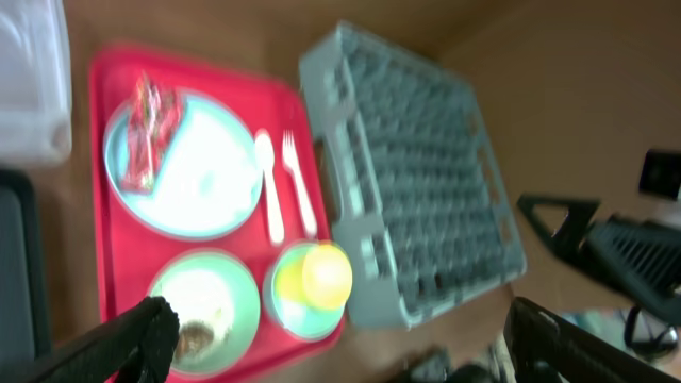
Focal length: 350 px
If the light-blue plate @ (199, 203) were knocked straight sideways toward the farther of the photo's left and right edges, which edge would it head for, left or right?
right
Moving the mint-green bowl @ (214, 262) which way, right or left, would make it more off-centre in the picture?
left
